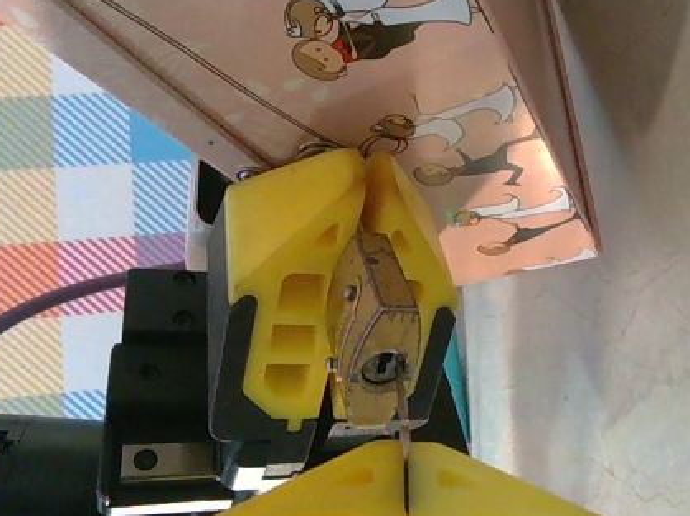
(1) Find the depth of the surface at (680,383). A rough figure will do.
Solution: 22 centimetres
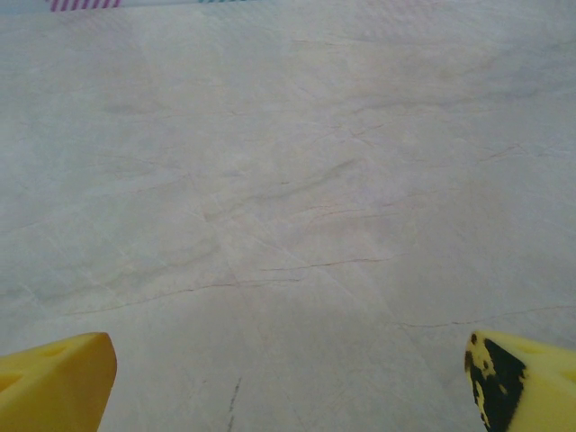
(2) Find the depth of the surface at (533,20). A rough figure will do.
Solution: 31 centimetres
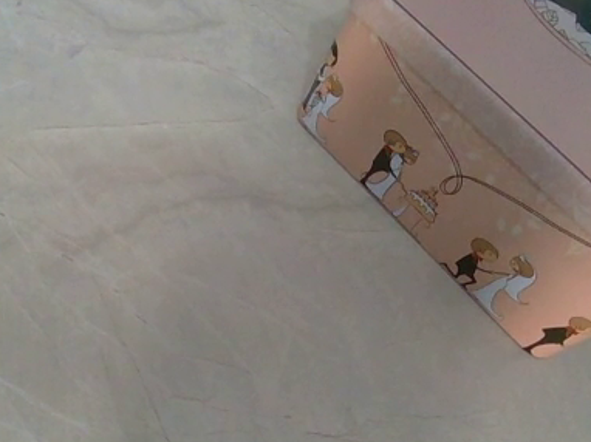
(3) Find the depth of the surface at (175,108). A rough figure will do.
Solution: 29 centimetres
